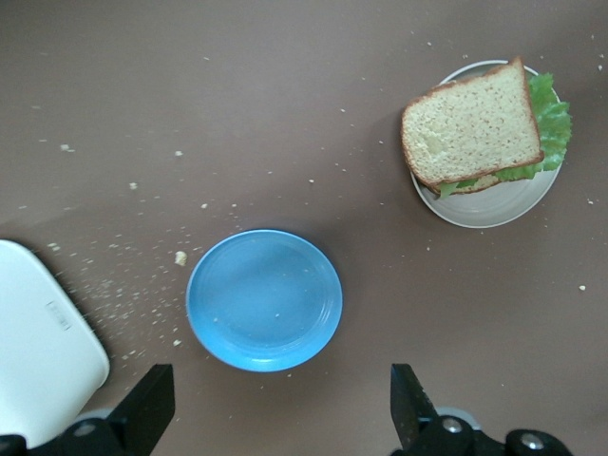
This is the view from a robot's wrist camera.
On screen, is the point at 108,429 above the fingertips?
No.
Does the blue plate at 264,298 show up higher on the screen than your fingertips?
Yes.
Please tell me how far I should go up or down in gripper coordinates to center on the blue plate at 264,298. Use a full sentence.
The TCP, moving up or down in gripper coordinates to center on the blue plate at 264,298, needs to go 5.5 centimeters down.
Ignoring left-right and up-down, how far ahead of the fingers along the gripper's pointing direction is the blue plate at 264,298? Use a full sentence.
The gripper's remaining advance to be level with the blue plate at 264,298 is 32.1 centimeters.
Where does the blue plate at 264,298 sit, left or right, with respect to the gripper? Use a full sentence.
In this image, the blue plate at 264,298 sits on the gripper's left.
